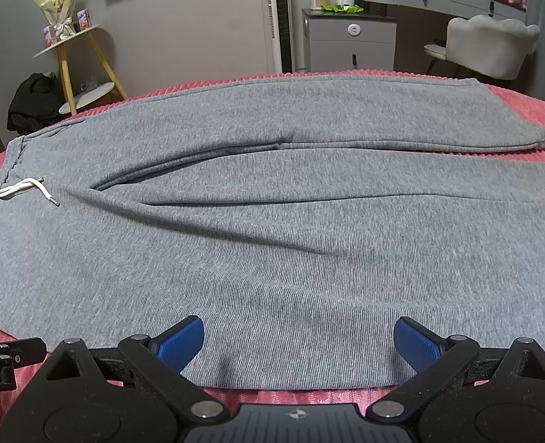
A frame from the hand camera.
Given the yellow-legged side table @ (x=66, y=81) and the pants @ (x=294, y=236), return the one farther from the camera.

the yellow-legged side table

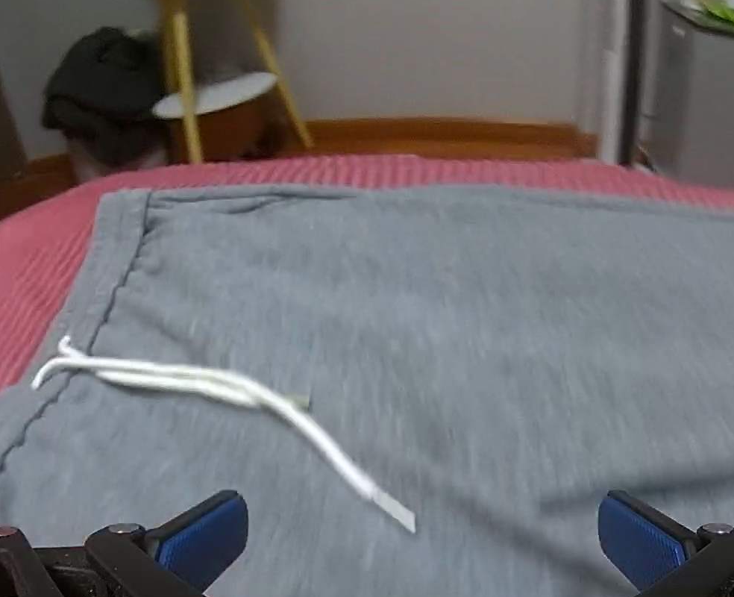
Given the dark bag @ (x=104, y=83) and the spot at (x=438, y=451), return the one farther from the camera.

the dark bag @ (x=104, y=83)

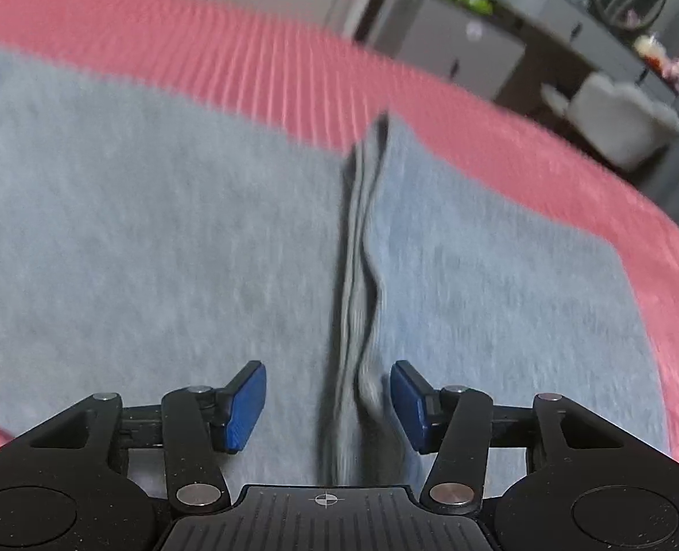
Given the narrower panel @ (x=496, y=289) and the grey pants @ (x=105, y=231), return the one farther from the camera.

the narrower panel

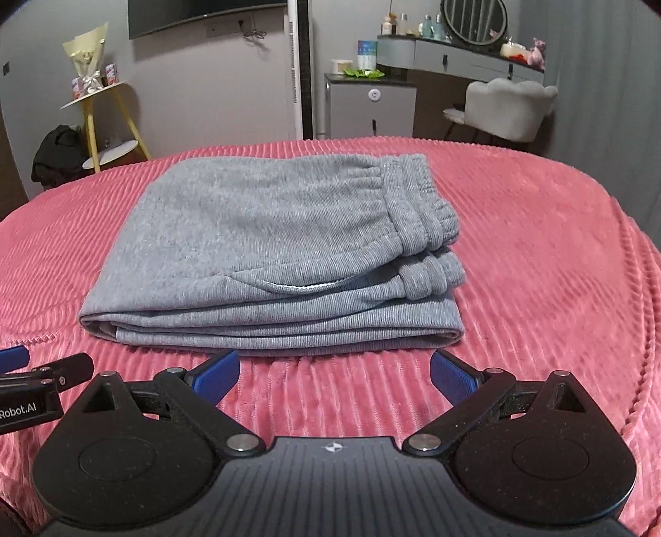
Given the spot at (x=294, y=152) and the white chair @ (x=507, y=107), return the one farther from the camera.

the white chair @ (x=507, y=107)

